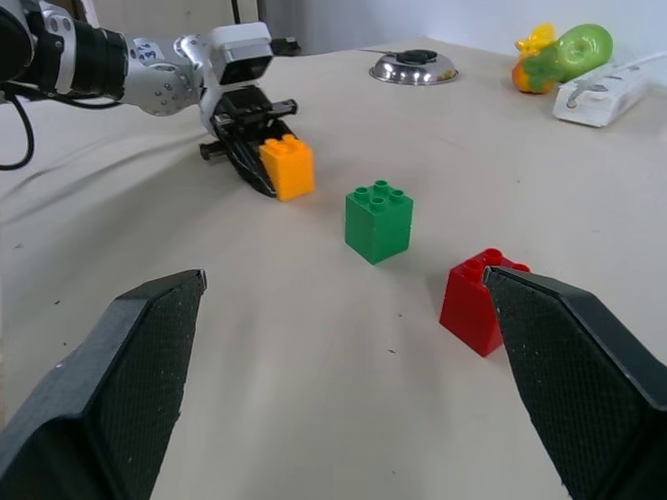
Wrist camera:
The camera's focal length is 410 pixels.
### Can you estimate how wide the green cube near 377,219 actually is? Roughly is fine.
44 millimeters

